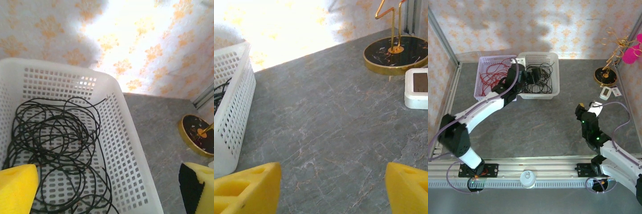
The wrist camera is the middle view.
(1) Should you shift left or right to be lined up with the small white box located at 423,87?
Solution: right
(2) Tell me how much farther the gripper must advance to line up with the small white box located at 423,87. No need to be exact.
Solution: 8 inches
